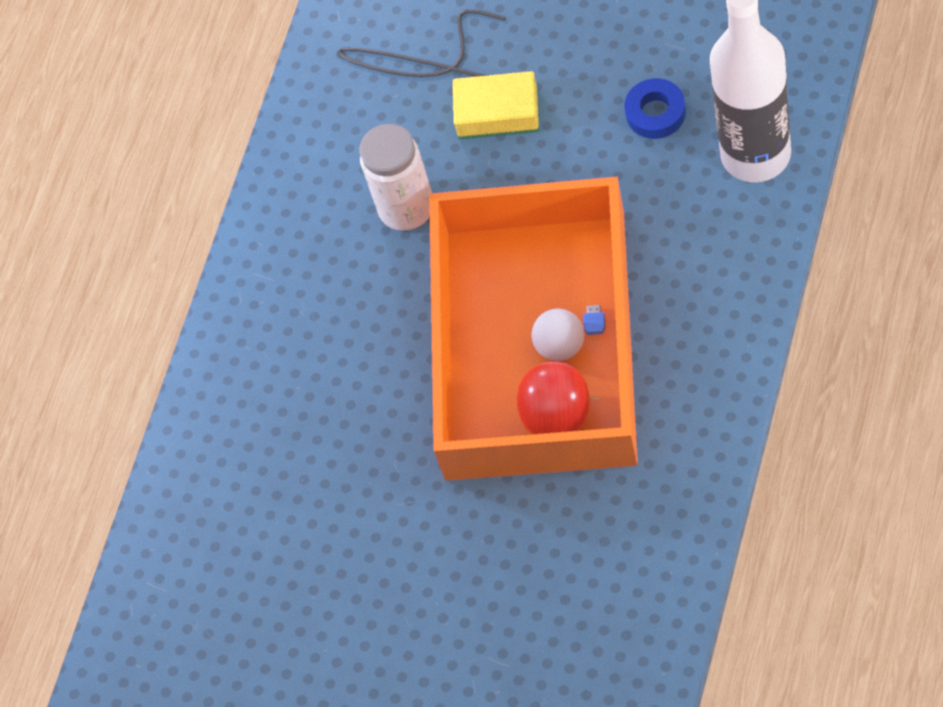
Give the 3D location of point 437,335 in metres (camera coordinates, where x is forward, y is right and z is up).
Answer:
(2.760, -0.035, 0.019)

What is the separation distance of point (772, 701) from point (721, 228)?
0.968 m

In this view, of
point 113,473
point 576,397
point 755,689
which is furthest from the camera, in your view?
point 113,473

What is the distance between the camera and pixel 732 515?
2706 mm

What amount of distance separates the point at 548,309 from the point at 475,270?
95 millimetres

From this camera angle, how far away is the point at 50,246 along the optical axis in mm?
4082

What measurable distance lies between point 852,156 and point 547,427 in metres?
1.383

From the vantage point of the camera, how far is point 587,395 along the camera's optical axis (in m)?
2.724

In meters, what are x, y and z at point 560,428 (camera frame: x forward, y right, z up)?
(2.714, 0.090, -0.076)

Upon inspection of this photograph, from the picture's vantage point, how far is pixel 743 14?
8.615 ft

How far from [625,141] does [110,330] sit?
1.309 m

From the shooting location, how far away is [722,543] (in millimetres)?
2694

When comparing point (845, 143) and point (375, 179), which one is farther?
point (845, 143)

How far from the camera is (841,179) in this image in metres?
3.940

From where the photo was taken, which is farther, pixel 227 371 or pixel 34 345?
pixel 34 345

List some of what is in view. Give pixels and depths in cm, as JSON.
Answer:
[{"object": "sponge", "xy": [495, 105], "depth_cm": 292.1}, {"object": "jar", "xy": [396, 177], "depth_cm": 280.6}]

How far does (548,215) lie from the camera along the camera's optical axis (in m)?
2.866

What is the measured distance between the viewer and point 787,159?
113.07 inches
